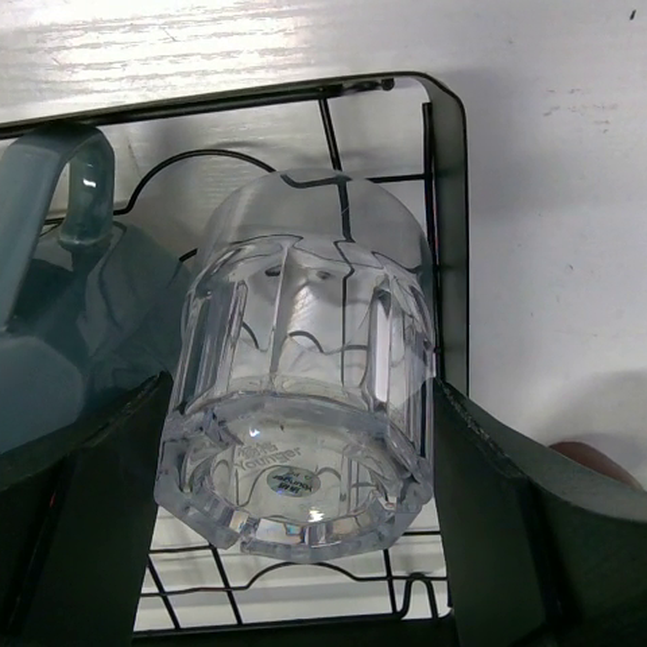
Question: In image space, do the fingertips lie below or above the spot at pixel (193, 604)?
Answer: The fingertips appear above the spot at pixel (193, 604) in the picture.

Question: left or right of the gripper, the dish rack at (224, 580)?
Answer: For the dish rack at (224, 580), it's left.

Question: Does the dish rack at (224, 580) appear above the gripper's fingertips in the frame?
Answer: No.

